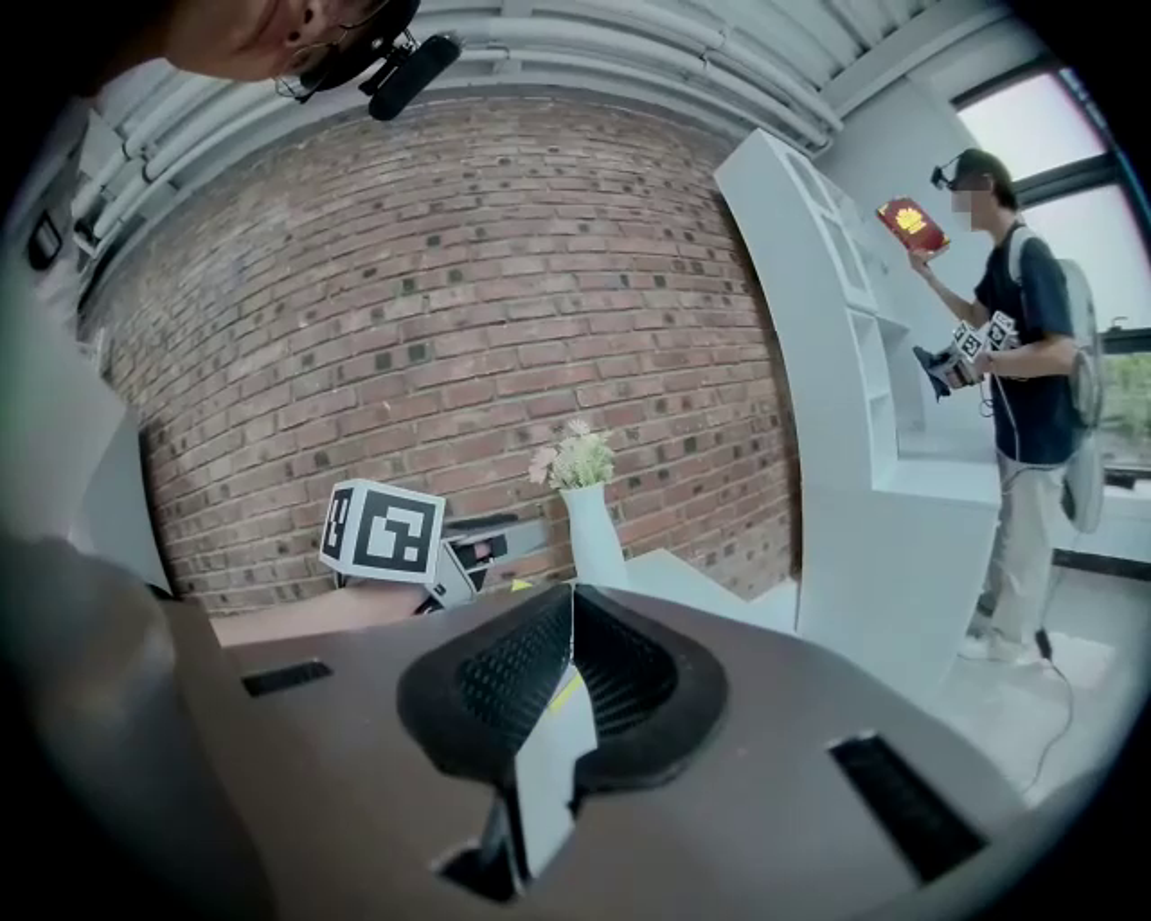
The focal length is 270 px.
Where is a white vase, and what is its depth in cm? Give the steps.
Pixel: (597, 551)
Edges: (572, 543), (616, 534)
Size in the image = sqrt((616 - 572)^2 + (543 - 534)^2) = 45 px
Actual size: about 7.9 cm
Depth = focal length * actual size / size in the image = 270 * 7.9 / 45 = 47.4 cm
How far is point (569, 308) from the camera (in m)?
0.61
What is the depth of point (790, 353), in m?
0.68
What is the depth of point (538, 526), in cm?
26.2
